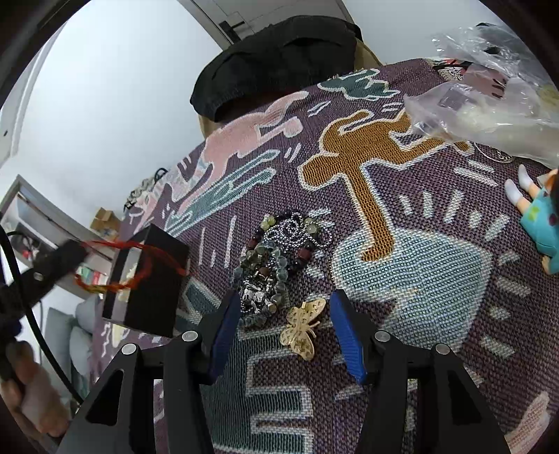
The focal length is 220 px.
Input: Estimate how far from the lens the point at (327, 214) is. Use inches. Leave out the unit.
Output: 6.9
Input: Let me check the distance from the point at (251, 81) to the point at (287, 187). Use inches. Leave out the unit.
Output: 16.0
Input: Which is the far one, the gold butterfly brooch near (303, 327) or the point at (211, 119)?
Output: point at (211, 119)
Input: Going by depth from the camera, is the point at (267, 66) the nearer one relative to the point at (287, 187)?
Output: No.
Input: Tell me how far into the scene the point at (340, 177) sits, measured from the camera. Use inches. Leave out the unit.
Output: 7.3
